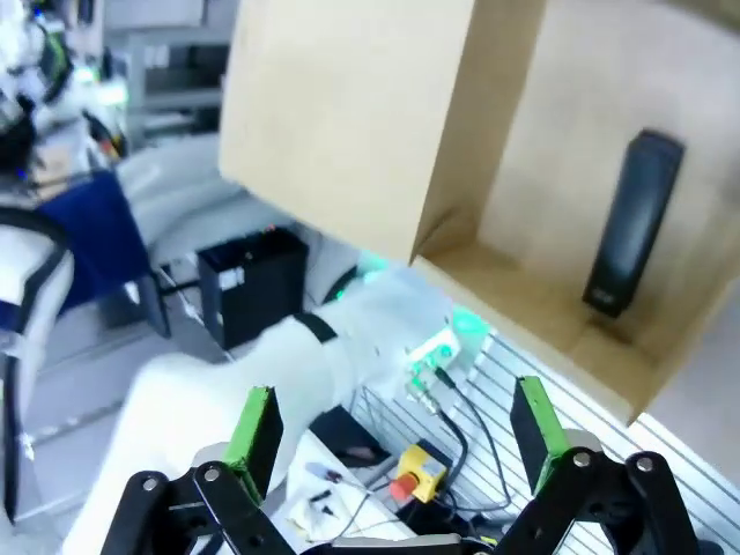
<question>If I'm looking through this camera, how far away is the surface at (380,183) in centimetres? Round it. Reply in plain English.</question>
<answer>I'd say 28cm.</answer>
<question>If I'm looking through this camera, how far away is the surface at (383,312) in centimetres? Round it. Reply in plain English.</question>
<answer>I'd say 51cm.</answer>
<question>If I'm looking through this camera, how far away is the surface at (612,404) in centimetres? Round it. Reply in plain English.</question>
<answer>I'd say 22cm.</answer>
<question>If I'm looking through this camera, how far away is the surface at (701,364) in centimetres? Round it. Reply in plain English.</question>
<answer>I'd say 23cm.</answer>
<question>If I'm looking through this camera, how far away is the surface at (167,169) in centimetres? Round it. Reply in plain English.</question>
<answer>I'd say 135cm.</answer>
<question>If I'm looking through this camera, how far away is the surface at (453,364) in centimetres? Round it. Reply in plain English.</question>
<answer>I'd say 58cm.</answer>
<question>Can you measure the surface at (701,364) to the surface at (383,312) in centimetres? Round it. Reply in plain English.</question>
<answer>About 36cm apart.</answer>
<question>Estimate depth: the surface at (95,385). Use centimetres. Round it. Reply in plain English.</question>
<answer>Somewhere near 285cm.</answer>
